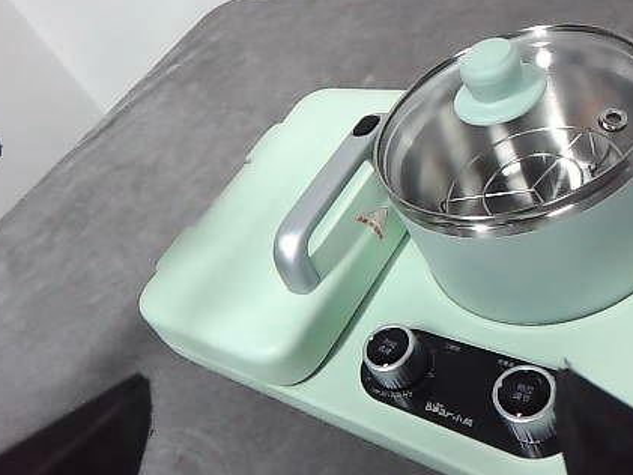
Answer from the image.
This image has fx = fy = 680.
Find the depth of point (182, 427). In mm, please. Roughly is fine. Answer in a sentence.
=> The range from the camera to point (182, 427) is 526 mm.
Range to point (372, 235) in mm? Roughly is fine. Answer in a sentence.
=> The range from the camera to point (372, 235) is 450 mm.
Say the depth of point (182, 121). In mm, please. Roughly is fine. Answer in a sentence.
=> The camera is separated from point (182, 121) by 886 mm.
